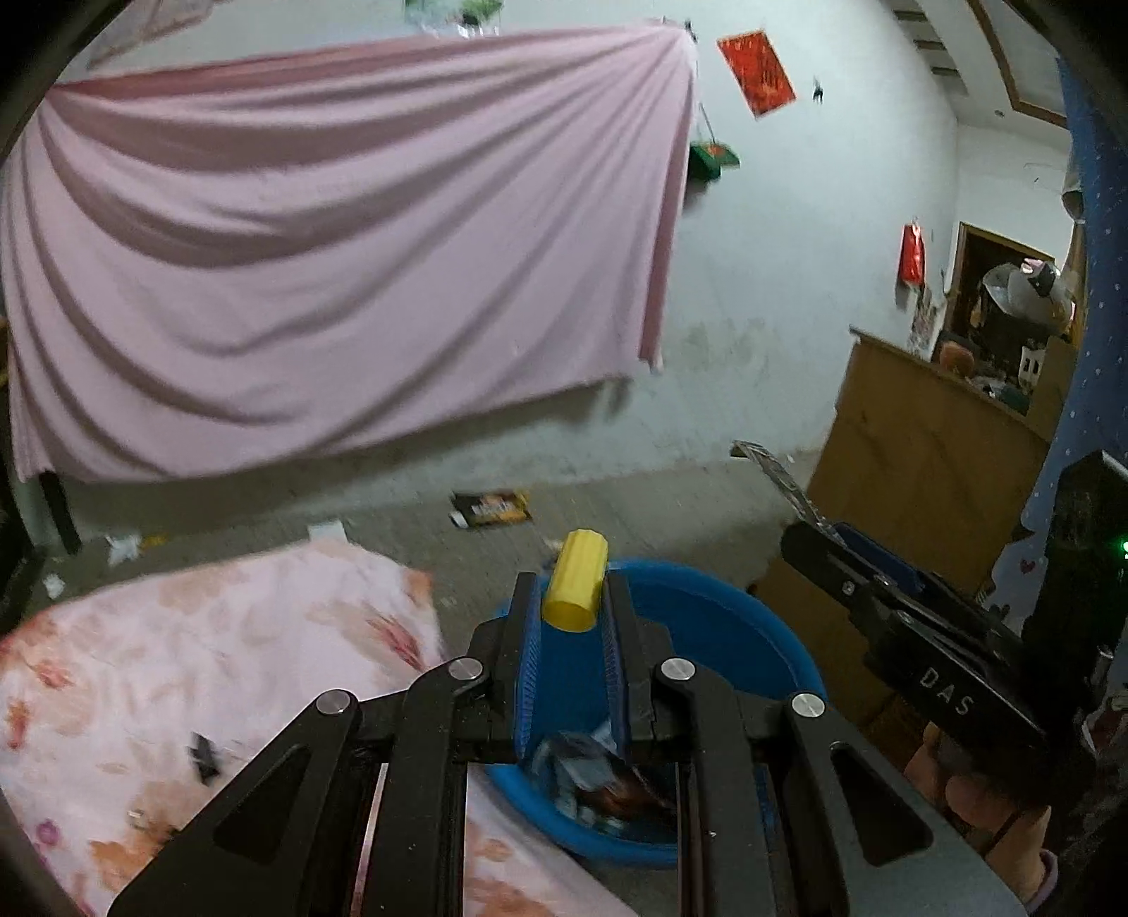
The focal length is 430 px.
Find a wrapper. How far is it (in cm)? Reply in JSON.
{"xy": [492, 508], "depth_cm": 119.1}
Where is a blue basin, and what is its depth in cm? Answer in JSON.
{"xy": [734, 635], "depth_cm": 34.7}
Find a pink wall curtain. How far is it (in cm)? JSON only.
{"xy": [339, 247], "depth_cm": 71.4}
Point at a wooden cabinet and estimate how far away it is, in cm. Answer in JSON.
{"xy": [917, 466], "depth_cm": 51.5}
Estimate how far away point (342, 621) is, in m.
0.224
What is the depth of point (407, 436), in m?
1.053
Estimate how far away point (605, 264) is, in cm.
98.1
